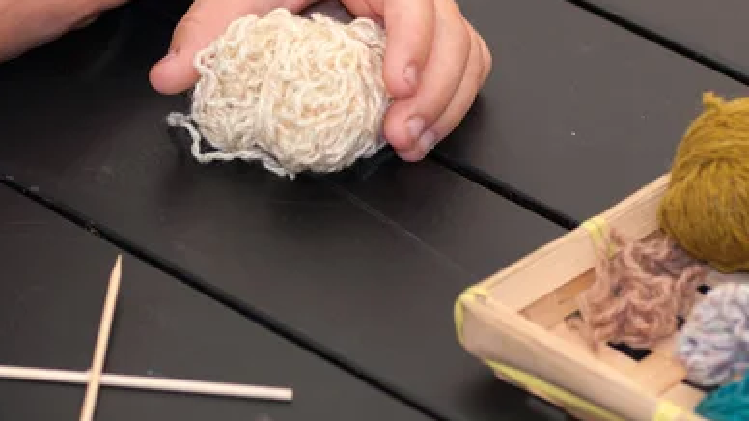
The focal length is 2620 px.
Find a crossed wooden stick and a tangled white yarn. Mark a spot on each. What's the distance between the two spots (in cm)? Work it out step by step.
Crossed wooden stick: at (105, 381), depth ≈ 87.2 cm
Tangled white yarn: at (290, 93), depth ≈ 92.9 cm
Gap in the image plane ≈ 11.7 cm
Depth gap = 92.9 − 87.2 = 5.7 cm
Distance = √(gap in the image plane² + depth gap²) = √(11.7² + 5.7²) = 13.0 cm
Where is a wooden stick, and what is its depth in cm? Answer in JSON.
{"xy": [110, 381], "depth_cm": 87.2}
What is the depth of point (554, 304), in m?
0.886
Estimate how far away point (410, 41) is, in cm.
94.6
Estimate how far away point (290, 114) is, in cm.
92.7
